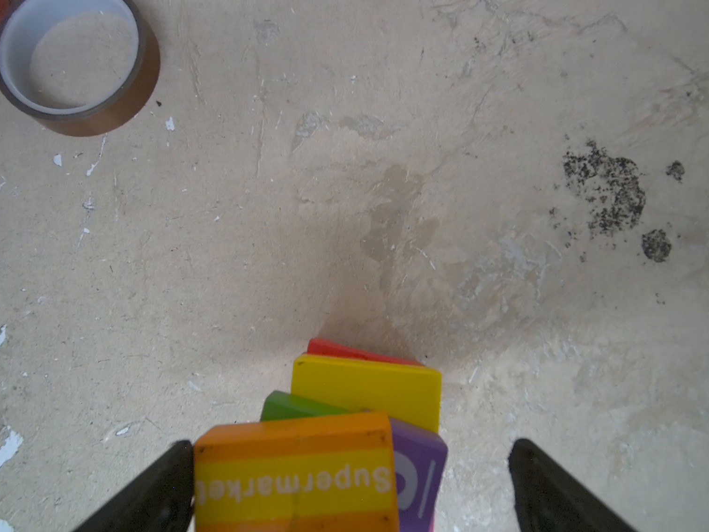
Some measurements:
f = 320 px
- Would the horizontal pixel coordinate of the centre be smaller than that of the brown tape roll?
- no
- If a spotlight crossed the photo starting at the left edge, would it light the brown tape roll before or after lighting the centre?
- before
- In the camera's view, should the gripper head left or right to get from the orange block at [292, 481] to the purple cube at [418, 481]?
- right
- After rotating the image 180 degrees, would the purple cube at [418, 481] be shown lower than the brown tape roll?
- no
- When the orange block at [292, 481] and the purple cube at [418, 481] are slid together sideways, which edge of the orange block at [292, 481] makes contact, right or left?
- right
